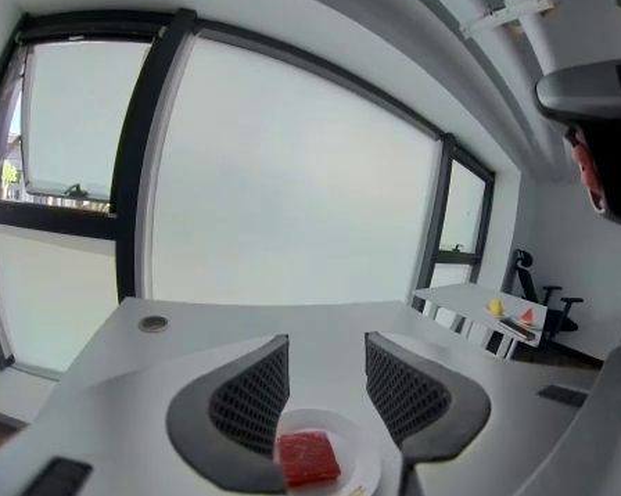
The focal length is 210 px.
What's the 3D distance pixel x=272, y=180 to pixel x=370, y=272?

about 76.7 cm

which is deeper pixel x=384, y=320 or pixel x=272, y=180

pixel x=272, y=180

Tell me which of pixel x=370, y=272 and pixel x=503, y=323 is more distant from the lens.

pixel x=370, y=272

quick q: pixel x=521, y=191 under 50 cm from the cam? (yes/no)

no

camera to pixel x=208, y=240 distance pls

about 82.3 cm

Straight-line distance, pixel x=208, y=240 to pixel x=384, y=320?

about 72.4 cm

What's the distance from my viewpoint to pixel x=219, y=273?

about 87.2 cm

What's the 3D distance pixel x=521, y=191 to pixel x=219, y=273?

about 243.9 cm

